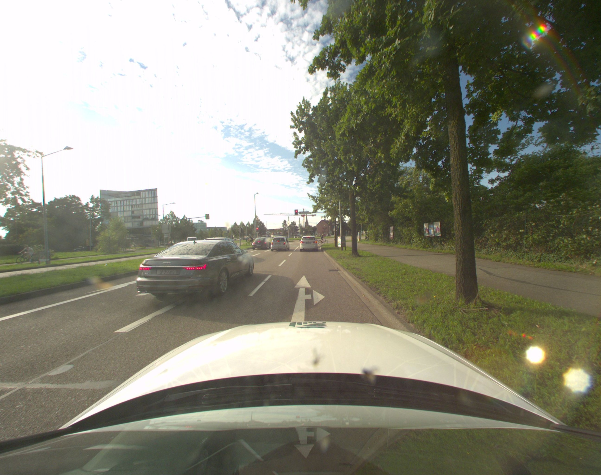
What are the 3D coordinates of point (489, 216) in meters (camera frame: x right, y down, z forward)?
(8.82, -0.92, 10.71)

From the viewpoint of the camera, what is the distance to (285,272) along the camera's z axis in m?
9.91

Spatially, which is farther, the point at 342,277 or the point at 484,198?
the point at 484,198

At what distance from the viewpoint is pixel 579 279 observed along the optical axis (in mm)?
5582

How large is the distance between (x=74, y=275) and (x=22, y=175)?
1514 centimetres

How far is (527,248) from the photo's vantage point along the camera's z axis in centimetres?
843

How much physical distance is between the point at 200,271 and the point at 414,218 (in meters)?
15.1

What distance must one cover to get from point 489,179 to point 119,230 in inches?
2123

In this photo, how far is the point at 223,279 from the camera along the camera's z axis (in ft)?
19.6

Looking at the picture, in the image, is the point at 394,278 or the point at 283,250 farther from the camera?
the point at 283,250

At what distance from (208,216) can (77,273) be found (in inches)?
1297

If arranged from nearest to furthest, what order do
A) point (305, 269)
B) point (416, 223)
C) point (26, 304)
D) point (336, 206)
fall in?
1. point (26, 304)
2. point (305, 269)
3. point (416, 223)
4. point (336, 206)

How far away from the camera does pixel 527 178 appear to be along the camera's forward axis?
402 inches

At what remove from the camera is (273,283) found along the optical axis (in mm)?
7440

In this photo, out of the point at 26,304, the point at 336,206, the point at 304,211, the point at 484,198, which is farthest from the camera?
the point at 304,211

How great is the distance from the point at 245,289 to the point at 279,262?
6806mm

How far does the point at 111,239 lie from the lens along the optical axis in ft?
114

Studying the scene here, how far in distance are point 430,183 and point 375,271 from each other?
3.50 metres

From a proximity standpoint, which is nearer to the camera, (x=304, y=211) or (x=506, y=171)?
(x=506, y=171)

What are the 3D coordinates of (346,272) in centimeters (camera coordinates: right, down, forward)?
(163, 138, 868)

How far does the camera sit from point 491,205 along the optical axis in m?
10.8

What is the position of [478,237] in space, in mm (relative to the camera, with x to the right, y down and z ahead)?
(8454, 59, 10921)

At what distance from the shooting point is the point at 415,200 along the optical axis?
53.5 ft
